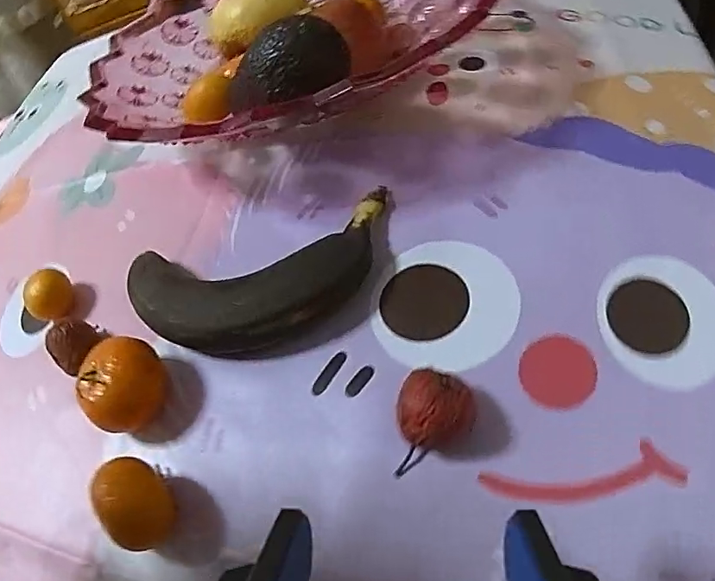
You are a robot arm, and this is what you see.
which nearer the blackened banana at pixel 255,301 vs pixel 414,38: the blackened banana at pixel 255,301
closer: pixel 227,560 or pixel 136,106: pixel 227,560
which nearer pixel 163,26 vs pixel 466,151: pixel 466,151
sensor-to-pixel 333,386 distance: 22.4 cm
pixel 243,366 camera depth: 24.0 cm
Euclidean pixel 466,151–pixel 333,386: 14.8 cm
distance the blackened banana at pixel 255,301 to pixel 136,106: 18.3 cm
